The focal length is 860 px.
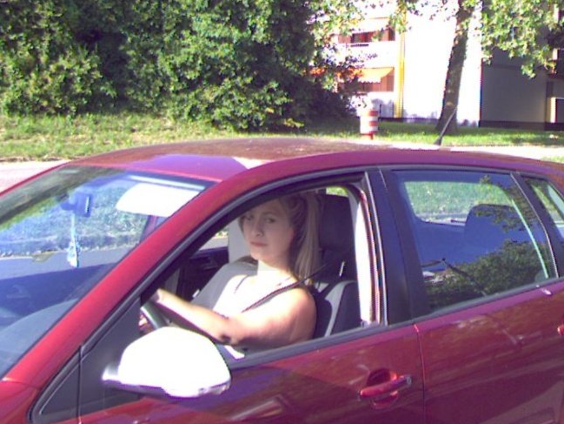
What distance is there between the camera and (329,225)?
416 centimetres

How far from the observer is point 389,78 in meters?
50.3

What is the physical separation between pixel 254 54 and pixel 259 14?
1.14 meters

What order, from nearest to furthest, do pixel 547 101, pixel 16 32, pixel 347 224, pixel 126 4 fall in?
pixel 347 224 < pixel 16 32 < pixel 126 4 < pixel 547 101

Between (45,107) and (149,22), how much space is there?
12.2 ft

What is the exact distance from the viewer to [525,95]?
155ft

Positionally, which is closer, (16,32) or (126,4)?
(16,32)

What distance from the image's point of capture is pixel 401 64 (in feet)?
156

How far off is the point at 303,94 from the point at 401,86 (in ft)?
79.7

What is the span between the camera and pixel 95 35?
25.3 metres

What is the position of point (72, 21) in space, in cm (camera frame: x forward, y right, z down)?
(2118, -520, -455)

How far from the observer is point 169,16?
2198cm

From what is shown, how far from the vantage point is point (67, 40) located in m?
20.8

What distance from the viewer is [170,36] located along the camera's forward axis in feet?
70.2

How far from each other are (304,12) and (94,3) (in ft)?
19.5

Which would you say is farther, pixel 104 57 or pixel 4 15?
pixel 104 57

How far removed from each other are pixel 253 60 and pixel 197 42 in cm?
212

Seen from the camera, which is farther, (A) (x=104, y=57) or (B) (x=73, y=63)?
(A) (x=104, y=57)

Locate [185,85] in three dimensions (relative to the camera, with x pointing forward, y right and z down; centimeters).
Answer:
(2207, -249, -313)

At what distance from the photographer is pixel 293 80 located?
24.3 metres

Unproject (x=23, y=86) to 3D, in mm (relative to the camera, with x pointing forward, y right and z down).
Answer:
(19858, -5995, -2789)

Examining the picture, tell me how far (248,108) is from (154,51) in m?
2.81

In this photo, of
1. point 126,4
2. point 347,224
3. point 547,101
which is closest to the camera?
point 347,224
